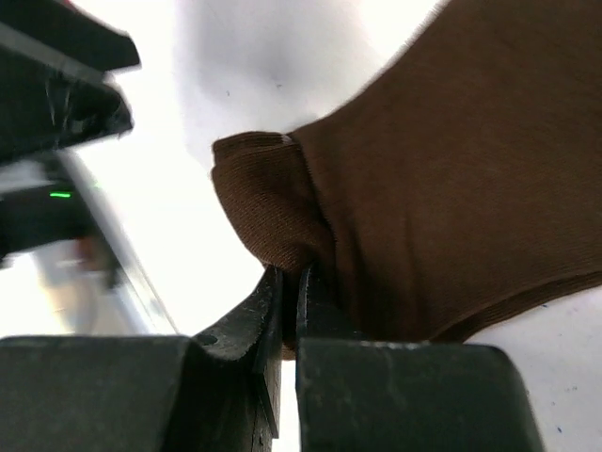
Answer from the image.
What's the distance to point (460, 294) from the camera position? [cm] Use a full sentence.
=> Looking through the camera, point (460, 294) is about 10.9 cm away.
What's the z-distance of point (229, 214) from the camera? [cm] Use a full sentence.
=> The camera sees point (229, 214) at a depth of 12.9 cm.
I want to know how far point (435, 125) is from the camera. [cm] Use a full sentence.
=> From where the picture was taken, point (435, 125) is about 10.3 cm away.
Which is farther away in this picture, point (490, 115) or point (360, 284)? Use a full sentence.
=> For point (490, 115) versus point (360, 284), the deeper object is point (360, 284).
